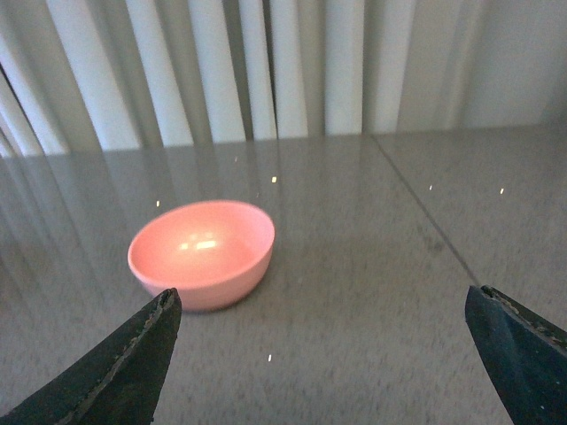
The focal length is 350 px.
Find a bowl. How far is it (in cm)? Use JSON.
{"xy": [202, 252], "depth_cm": 38.7}
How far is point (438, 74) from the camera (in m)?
0.671
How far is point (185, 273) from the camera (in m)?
0.364
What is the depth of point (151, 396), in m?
0.083
